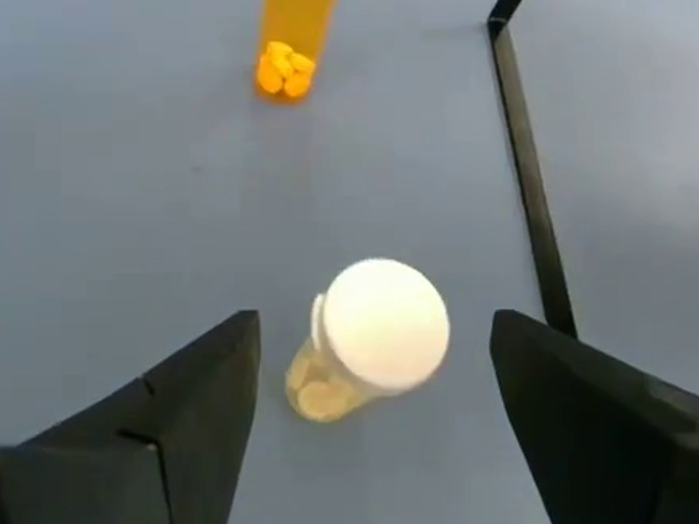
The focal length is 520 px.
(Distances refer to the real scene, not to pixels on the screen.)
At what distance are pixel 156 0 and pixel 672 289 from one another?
238mm

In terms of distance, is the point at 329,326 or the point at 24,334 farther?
the point at 24,334

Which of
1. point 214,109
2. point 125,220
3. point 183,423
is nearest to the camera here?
point 183,423

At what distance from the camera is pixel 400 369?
0.098m

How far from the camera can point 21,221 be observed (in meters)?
0.154

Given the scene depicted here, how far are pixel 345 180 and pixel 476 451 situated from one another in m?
0.102

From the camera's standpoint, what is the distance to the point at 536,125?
0.761ft

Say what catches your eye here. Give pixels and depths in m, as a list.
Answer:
- white cap (367,342): 0.100 m

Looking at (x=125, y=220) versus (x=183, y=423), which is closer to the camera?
(x=183, y=423)

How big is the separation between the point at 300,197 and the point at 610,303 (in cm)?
12.4

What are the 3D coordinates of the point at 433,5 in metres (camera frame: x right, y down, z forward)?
(0.041, -0.124, 0.249)

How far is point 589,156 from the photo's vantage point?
232 millimetres

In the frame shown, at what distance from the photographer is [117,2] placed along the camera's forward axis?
0.653ft

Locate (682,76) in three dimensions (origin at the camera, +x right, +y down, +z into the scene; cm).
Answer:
(18.0, -10.1, 27.9)

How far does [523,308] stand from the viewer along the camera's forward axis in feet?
0.619

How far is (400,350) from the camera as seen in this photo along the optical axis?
0.100m

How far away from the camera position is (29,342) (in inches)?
5.61
